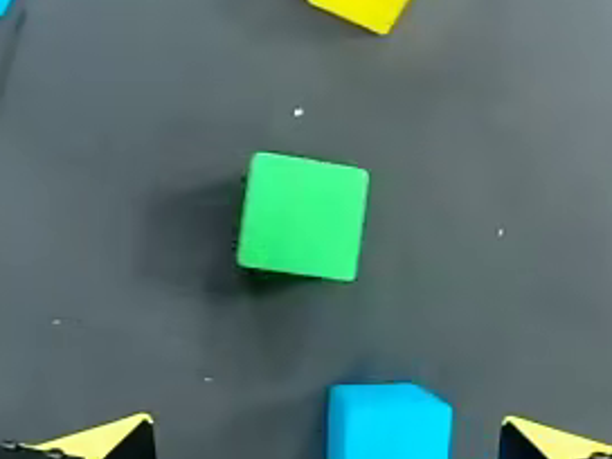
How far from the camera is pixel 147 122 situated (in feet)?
0.480

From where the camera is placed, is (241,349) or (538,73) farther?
(538,73)

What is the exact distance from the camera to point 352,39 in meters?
0.157

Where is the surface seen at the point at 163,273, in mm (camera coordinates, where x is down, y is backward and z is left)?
(13, -143, 45)

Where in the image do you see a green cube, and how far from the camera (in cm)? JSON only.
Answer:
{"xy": [304, 217], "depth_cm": 12.0}

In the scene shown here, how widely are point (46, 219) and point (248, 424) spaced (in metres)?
0.094

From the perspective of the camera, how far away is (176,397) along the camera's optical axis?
14.0 cm

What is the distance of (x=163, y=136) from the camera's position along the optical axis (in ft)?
0.481

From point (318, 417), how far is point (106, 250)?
0.086 m

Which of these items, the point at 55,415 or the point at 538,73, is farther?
the point at 538,73

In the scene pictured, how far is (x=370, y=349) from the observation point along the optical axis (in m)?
0.149

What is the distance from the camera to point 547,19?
16.9cm

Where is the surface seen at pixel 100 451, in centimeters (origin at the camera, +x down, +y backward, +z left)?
(4.4, -8.1, 4.2)

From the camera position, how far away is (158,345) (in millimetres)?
141

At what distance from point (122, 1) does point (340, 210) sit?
112 mm

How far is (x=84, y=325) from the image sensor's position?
139mm
